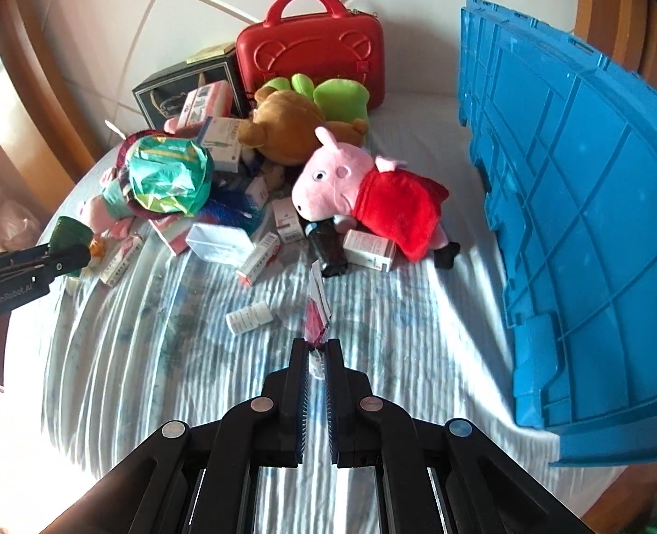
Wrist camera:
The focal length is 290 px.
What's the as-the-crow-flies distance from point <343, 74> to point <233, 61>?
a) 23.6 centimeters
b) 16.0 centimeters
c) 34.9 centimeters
a)
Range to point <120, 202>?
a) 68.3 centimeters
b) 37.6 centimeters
b)
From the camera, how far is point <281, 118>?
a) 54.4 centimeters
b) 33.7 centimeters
b)
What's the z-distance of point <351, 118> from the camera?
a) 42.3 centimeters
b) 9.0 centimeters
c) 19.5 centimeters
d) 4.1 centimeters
a)
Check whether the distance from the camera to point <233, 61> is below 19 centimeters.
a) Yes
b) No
b)
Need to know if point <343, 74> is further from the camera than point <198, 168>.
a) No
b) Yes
b)
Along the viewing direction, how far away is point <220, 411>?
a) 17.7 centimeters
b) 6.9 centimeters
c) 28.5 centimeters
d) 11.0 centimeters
c)
